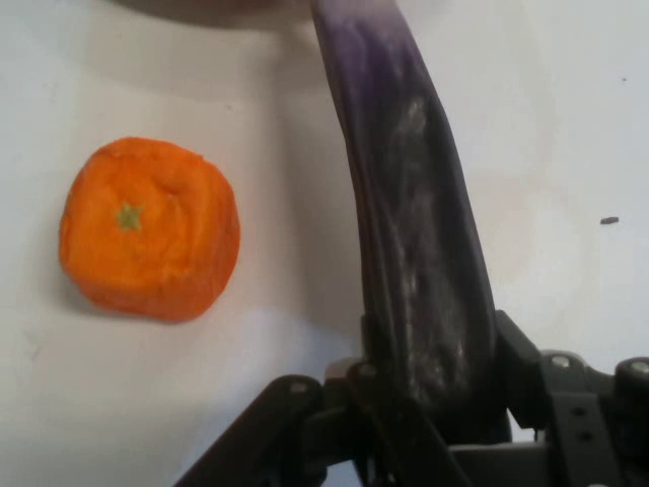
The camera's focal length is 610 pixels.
Q: Determine whether the orange fruit is narrower than 3 cm.
A: No.
Q: From this vantage point, how far off is the orange fruit? I need it in centimeters.
A: 19.4 cm from the camera.
Q: How far does the eggplant lie from the point of view of this shot? I need it in centimeters.
A: 16.9 cm from the camera.
